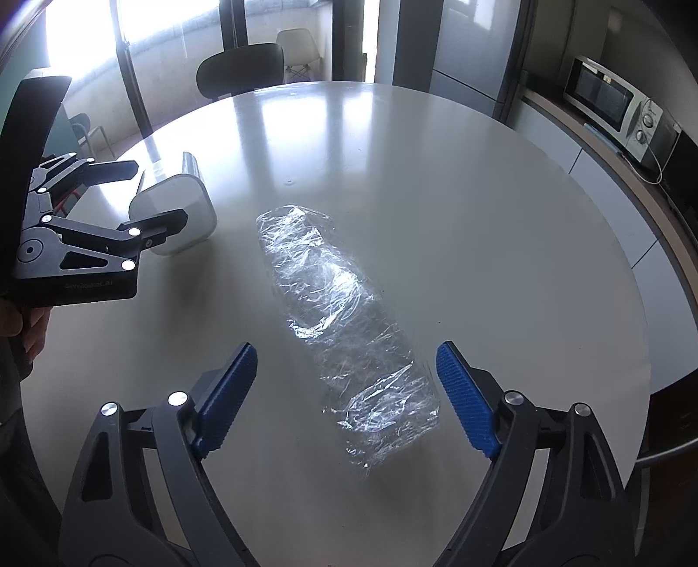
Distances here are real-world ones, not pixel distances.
### Can you estimate how far the point at column 544, row 223 is from the point at column 321, row 498?
0.305 meters

### Say how far the point at column 264, row 264 is from the point at column 343, row 219.
0.072 meters

### I'd like the distance from the camera to the point at column 264, row 264.
0.186 meters

